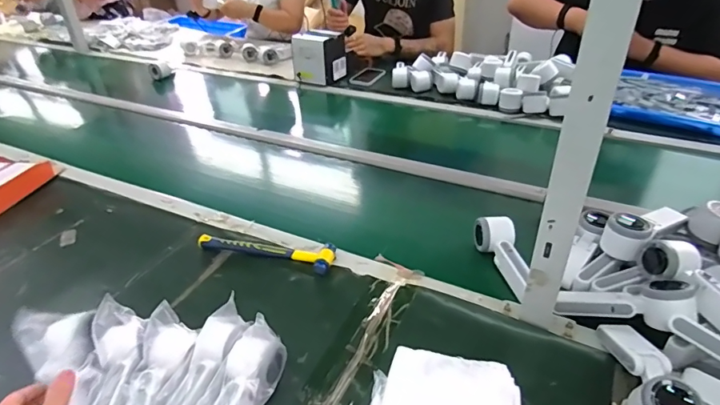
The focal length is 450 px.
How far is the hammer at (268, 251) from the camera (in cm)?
77.3
